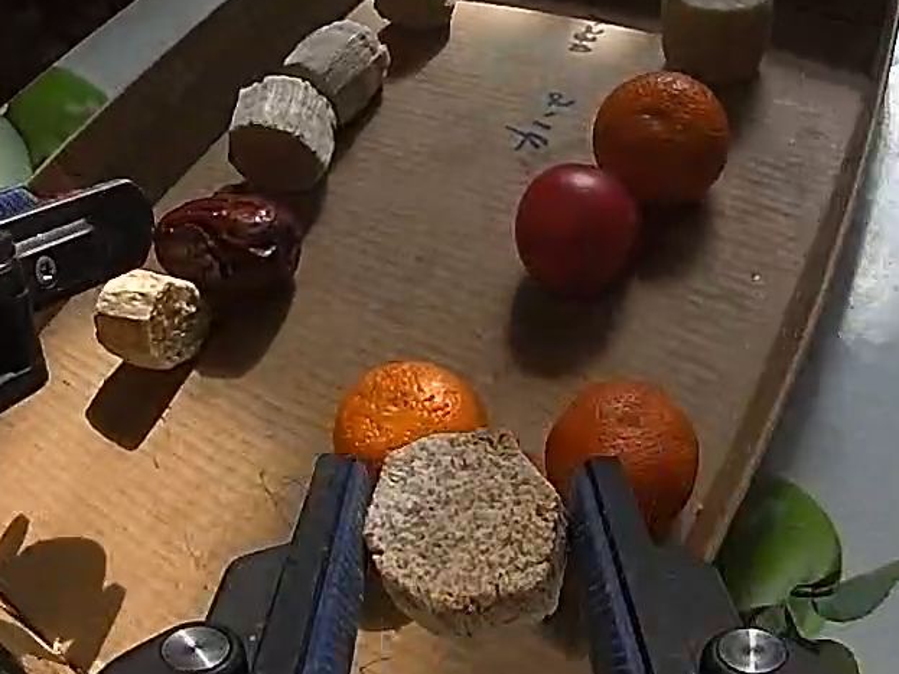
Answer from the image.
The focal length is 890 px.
Operator: To bring the shallow cardboard tray near (93,513) to the red tomato near (582,220), is the motion to the right or to the left in the image?
Robot: right
Operator: Up or down: where is the shallow cardboard tray near (93,513) in the image relative to the red tomato near (582,220)?
Robot: down
Operator: In terms of width, is the red tomato near (582,220) larger than 60 mm? (Y/N)
Robot: N
